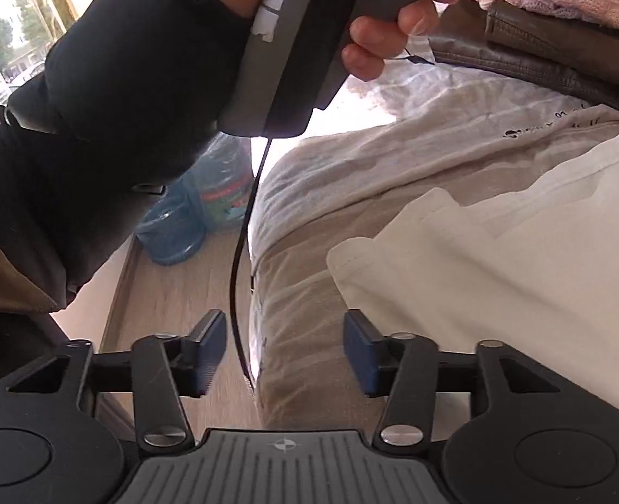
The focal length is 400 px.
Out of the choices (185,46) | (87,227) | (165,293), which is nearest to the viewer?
(185,46)

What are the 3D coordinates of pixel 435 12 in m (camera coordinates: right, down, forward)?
(0.055, -0.098, 0.141)

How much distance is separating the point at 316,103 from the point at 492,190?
0.369 ft

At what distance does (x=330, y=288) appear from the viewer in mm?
196

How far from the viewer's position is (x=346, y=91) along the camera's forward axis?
0.347 m

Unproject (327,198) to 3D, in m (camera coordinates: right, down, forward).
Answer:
(0.011, -0.032, 0.244)

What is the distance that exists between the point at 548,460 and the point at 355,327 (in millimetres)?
75

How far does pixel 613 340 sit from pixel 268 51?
0.192 meters

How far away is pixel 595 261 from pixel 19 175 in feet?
1.004

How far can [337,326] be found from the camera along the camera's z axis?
0.180 m

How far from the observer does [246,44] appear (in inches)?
6.45

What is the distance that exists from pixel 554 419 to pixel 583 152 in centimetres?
22.3

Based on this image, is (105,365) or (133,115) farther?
(133,115)

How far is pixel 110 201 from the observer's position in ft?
0.681

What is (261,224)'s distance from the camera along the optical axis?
25.9cm

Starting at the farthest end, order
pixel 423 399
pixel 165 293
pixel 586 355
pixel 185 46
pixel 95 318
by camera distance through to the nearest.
pixel 165 293 > pixel 95 318 > pixel 185 46 > pixel 586 355 > pixel 423 399

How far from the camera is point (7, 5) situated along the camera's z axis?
3.889 ft

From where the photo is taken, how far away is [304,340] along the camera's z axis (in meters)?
0.180

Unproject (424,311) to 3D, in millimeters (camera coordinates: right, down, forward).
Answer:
(49, 26, 167)

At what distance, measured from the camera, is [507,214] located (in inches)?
7.64

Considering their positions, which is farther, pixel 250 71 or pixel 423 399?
pixel 250 71

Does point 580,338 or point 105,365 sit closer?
point 105,365

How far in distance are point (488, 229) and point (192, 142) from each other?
156 millimetres
